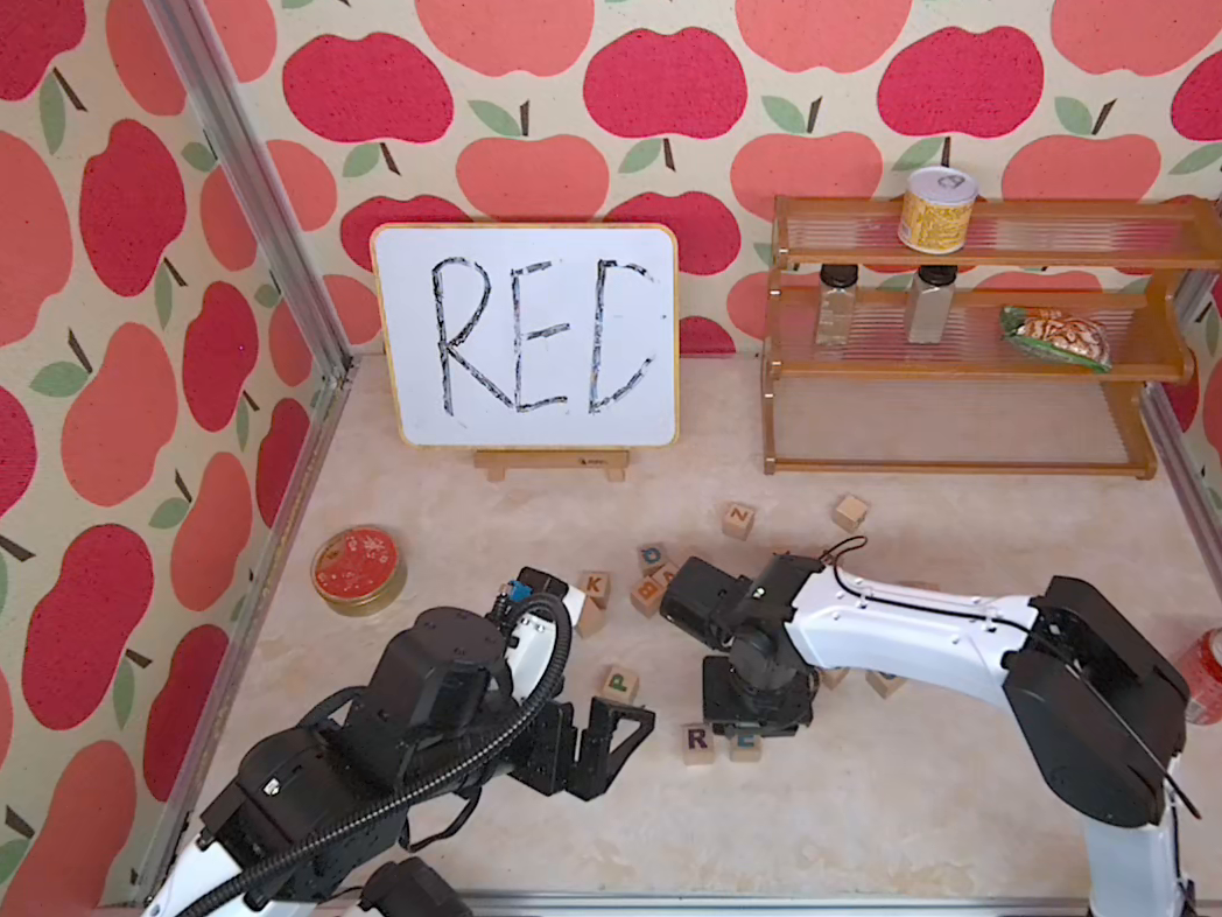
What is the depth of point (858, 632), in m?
0.593
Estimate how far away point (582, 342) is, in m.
1.007
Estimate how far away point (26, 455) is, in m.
0.699
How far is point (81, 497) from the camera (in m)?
0.755
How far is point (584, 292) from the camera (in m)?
0.977
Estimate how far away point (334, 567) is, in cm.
97.1
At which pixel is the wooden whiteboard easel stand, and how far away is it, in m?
(497, 463), 1.063 m
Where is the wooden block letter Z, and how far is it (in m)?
(737, 518), 1.023 m
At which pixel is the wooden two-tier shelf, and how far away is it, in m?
(967, 291), 1.186 m
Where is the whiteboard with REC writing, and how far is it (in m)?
(501, 336), 1.006 m
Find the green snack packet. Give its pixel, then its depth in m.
(1068, 338), 0.964 m
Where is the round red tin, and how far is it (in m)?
(360, 571), 0.964 m
